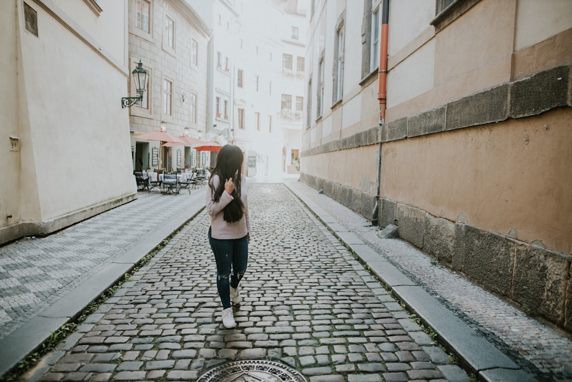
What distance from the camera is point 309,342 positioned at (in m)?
3.41

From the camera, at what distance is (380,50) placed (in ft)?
29.3

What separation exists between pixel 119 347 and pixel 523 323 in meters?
3.63

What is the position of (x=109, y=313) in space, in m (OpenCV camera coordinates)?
(-1.82, 1.26, 4.00)

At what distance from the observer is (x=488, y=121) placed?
4547 millimetres

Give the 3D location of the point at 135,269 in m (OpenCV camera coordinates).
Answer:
(-2.14, 1.11, 5.50)

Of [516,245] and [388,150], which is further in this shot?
[388,150]

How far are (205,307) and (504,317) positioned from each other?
301 centimetres

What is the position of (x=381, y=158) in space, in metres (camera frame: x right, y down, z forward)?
(2.20, -0.75, 8.88)

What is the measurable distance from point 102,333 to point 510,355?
137 inches

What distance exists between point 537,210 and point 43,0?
8.86m

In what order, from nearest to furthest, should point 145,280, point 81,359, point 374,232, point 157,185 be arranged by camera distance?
point 81,359, point 145,280, point 374,232, point 157,185

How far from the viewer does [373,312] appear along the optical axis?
4113 millimetres

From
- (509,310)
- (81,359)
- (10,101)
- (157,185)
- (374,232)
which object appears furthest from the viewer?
(157,185)

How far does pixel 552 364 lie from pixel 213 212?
2985 mm

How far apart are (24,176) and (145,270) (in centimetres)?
333

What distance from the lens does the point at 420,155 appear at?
671 cm

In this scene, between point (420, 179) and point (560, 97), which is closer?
point (560, 97)

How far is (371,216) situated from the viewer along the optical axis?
30.5ft

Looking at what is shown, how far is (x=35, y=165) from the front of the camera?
7.02 meters

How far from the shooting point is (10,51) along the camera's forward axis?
6.57 metres

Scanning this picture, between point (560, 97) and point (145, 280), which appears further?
point (145, 280)

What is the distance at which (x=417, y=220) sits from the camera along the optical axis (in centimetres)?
666
